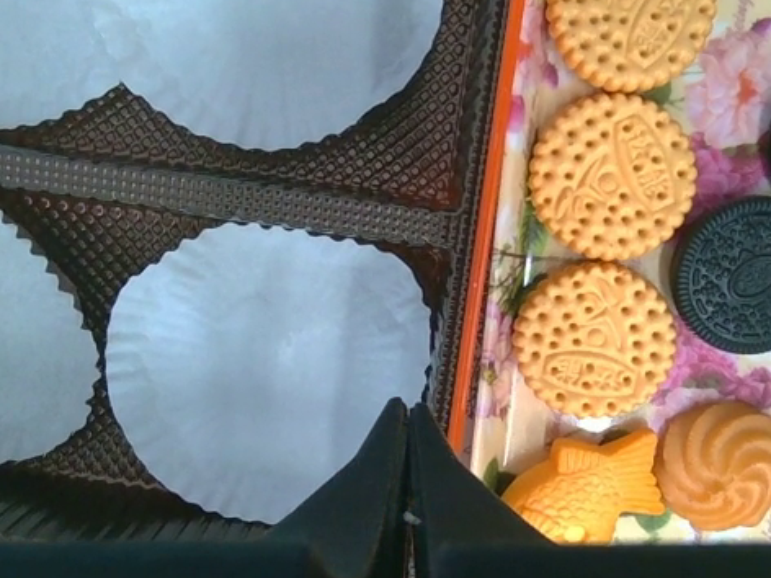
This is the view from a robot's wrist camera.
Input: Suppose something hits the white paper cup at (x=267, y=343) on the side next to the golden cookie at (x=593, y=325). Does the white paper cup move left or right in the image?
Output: left
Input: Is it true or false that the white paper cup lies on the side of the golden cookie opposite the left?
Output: false
